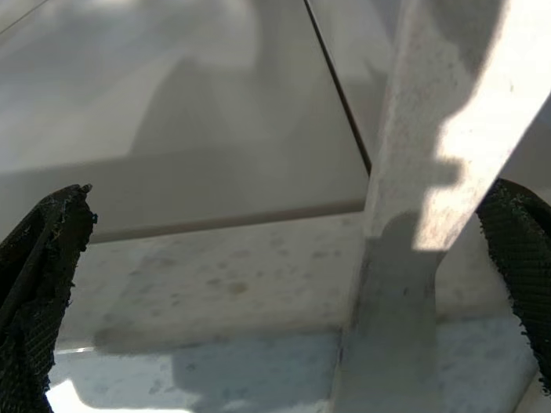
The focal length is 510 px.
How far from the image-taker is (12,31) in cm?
51.5

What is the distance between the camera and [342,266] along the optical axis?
12.0 cm

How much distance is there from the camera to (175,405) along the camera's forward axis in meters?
0.12

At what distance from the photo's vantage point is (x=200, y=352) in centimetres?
11.5

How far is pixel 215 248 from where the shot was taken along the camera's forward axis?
131mm

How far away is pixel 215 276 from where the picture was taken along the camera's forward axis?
0.12m

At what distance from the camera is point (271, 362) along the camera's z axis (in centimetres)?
11.6

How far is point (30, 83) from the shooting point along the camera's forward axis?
355 mm

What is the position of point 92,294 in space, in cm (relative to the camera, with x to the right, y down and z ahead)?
(-4.7, 2.2, 12.4)

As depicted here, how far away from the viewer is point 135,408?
0.406 feet

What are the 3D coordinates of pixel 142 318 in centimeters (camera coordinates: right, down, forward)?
(-3.3, 2.7, 12.1)

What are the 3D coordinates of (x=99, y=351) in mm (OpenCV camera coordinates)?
(-42, 34, 116)
